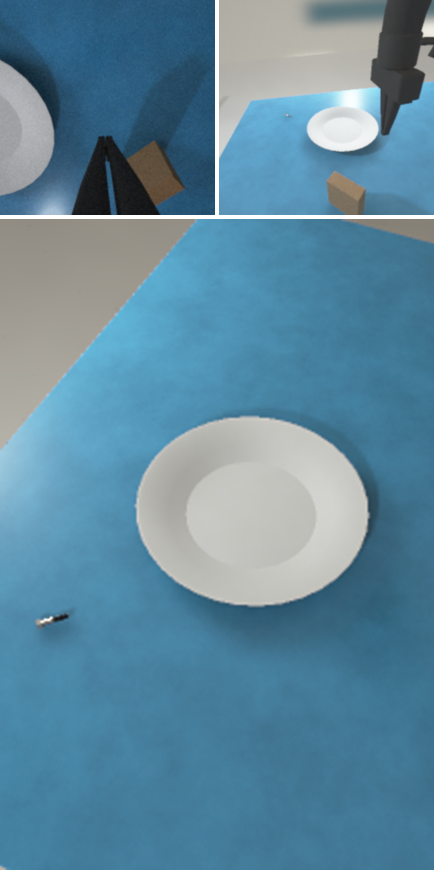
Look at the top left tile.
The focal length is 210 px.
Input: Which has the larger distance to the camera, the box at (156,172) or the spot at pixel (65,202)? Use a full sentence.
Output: Seen from the camera, of the box at (156,172) and the spot at pixel (65,202) the further one is the spot at pixel (65,202).
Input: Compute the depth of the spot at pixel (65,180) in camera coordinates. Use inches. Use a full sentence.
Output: The distance from the camera to the spot at pixel (65,180) is 13.7 in.
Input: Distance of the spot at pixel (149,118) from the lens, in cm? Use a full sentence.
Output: Along the camera's viewing axis, the spot at pixel (149,118) is 31.3 cm out.
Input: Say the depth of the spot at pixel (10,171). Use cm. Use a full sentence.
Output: In camera coordinates, the spot at pixel (10,171) has a depth of 31.9 cm.
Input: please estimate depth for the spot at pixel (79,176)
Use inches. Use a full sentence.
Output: Seen from the camera, the spot at pixel (79,176) lies at a depth of 13.6 in.
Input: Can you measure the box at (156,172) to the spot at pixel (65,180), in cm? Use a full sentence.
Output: The straight-line distance between the box at (156,172) and the spot at pixel (65,180) is 15.8 cm.
